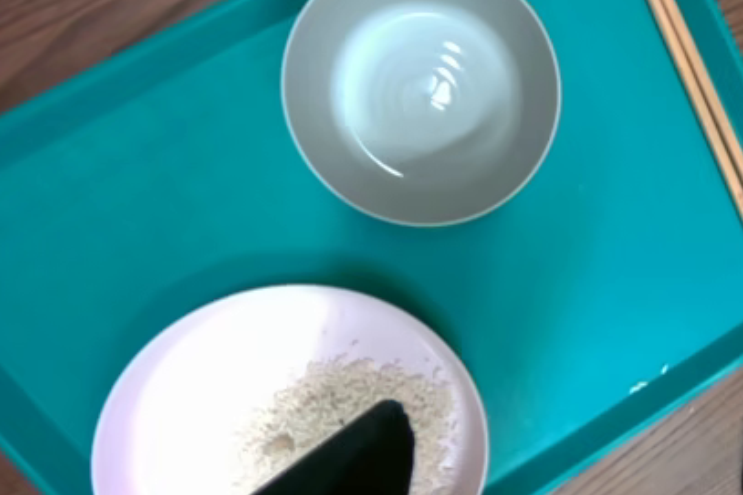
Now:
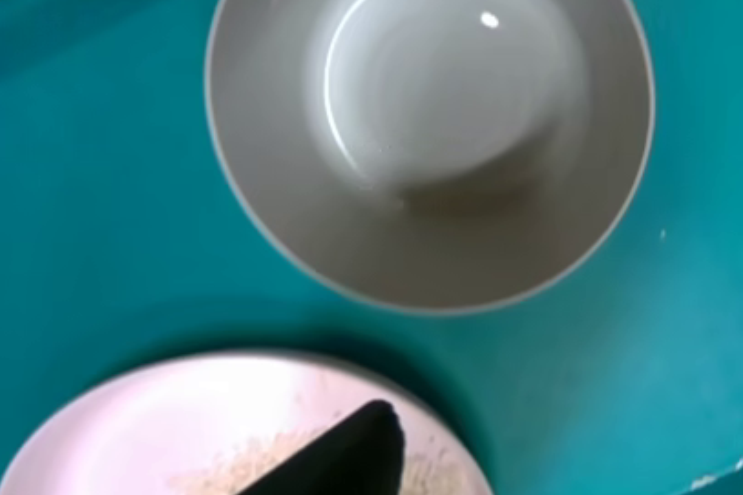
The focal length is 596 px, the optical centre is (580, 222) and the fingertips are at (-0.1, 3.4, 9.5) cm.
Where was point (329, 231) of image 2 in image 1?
[353, 186]
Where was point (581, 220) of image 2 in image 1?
[515, 170]
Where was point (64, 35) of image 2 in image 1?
[167, 71]
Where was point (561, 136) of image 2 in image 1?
[502, 120]
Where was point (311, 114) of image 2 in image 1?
[336, 115]
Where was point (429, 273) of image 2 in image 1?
[421, 210]
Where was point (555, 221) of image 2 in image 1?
[498, 174]
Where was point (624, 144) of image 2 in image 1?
[543, 115]
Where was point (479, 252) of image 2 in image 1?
[452, 198]
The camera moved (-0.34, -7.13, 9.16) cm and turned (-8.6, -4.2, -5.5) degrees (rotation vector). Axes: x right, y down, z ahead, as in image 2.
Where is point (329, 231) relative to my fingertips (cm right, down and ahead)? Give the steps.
Match in image 1: (353, 186)
Lens distortion: small
Without the rotation = (353, 186) rotated by (8.6, 4.2, 5.5) degrees = (406, 77)
Parallax in y = 77 − 231 = -154 px
Pixels from centre = 77 − 222 = -145 px
Depth = (focal length × move down − pixels from centre × move ahead) ÷ parallax = (596 × (-7.13) − (-145) × 9.16) ÷ (-154) = (-4249.48 − (-1328.2)) ÷ (-154) = -2921.28 ÷ (-154) = 19.0 cm
Right of the camera = (x − centre x) × depth ÷ focal length = (329 − 580) × 19.0 ÷ 596 = -8.0 cm
Down from the camera = (y − centre y) × depth ÷ focal length = (231 − 222) × 19.0 ÷ 596 = 0.3 cm
Offset = (right, down, depth) − fingertips = (-8.0, 0.3, 19.0) − (-0.1, 3.4, 9.5) = (-7.9, -3.1, 9.5) cm
Would closing now pinch that exact spot? no
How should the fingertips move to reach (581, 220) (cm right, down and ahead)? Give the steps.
Match in image 1: (515, 170)
Lens distortion: small
Without the rotation = (515, 170) rotated by (8.6, 4.2, 5.5) degrees = (568, 74)
Parallax in y = 74 − 220 = -146 px
Pixels from centre = 74 − 222 = -148 px
Depth = (focal length × move down − pixels from centre × move ahead) ÷ parallax = (596 × (-7.13) − (-148) × 9.16) ÷ (-146) = (-4249.48 − (-1355.68)) ÷ (-146) = -2893.8 ÷ (-146) = 19.8 cm
Right of the camera = (x − centre x) × depth ÷ focal length = (581 − 580) × 19.8 ÷ 596 = 0.0 cm
Down from the camera = (y − centre y) × depth ÷ focal length = (220 − 222) × 19.8 ÷ 596 = -0.1 cm
Offset = (right, down, depth) − fingertips = (0.0, -0.1, 19.8) − (-0.1, 3.4, 9.5) = (0.1, -3.5, 10.3) cm
Would closing now pinch that exact spot? no
